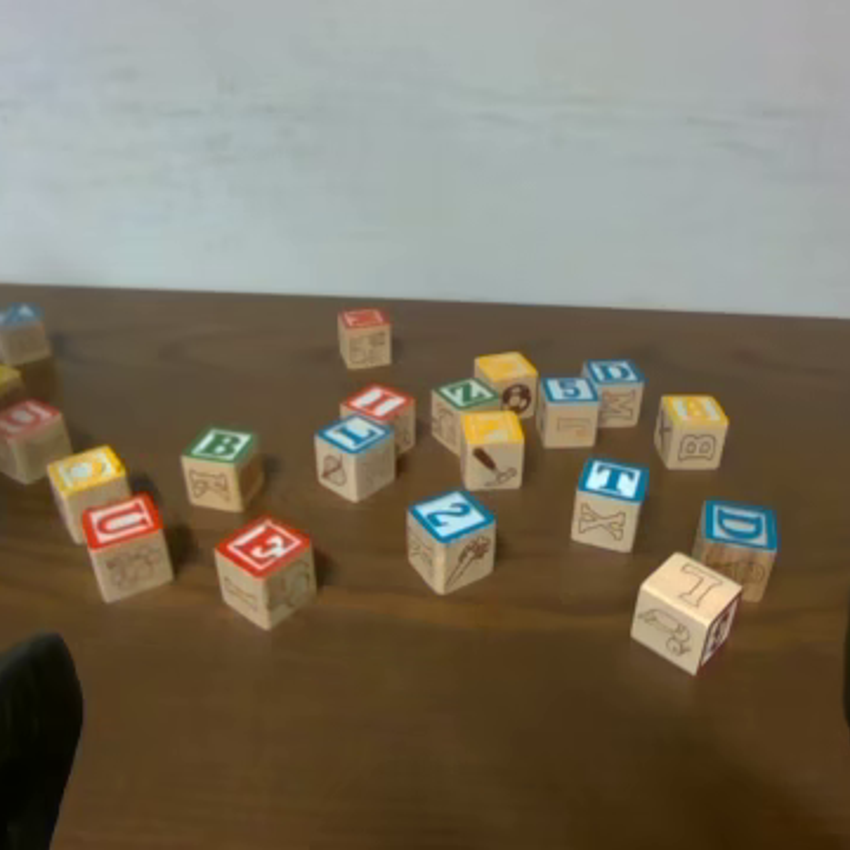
If a scanner bar swept this photo starting at its right side, which would it pass over later, the red-lettered cube seen at [263, 556] or the blue-lettered cube seen at [615, 482]?
The red-lettered cube.

If this photo were mirrored by mistake, on which side of the yellow-topped cube seen at [489, 428] would the red-lettered cube seen at [263, 556] appear, right or left?
Right.

If a printer prints this photo starting from its bottom edge, which of the red-lettered cube seen at [263, 556] or the yellow-topped cube seen at [489, 428] gets printed first?
The red-lettered cube.

Should the camera pan right to bring the blue-lettered cube seen at [615, 482] to the centre of the shot?
Yes.

Trimming the picture strip by strip from its bottom, does the red-lettered cube seen at [263, 556] survive longer than the yellow-topped cube seen at [489, 428]?
No.

